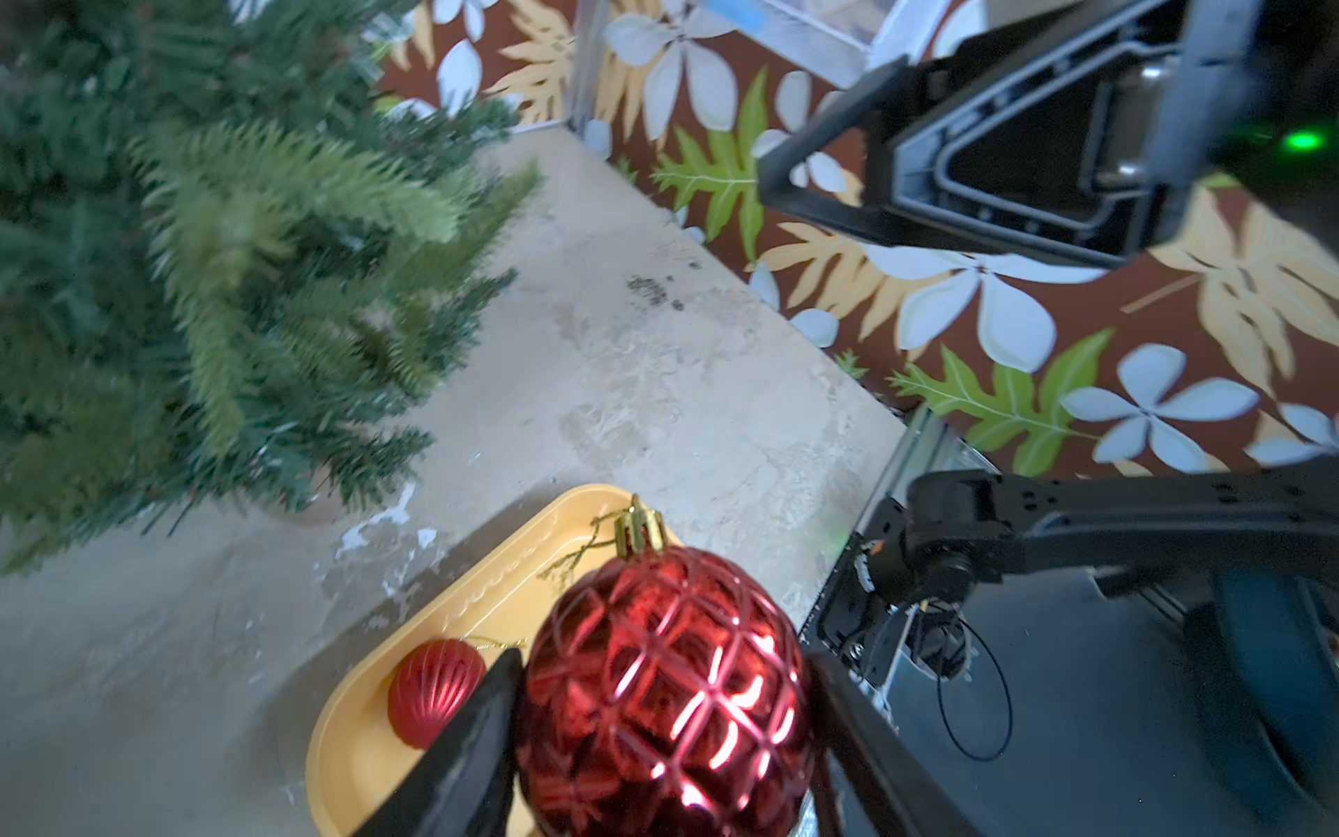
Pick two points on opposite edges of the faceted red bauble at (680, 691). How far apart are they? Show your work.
True span ~ 4.5 cm
Edge pixels: (525, 690), (805, 692)
Apparent span = sqrt((805 - 525)**2 + (692 - 690)**2) = 280 px
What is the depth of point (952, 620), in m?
0.49
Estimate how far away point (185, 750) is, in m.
0.27
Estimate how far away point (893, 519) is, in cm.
53.7
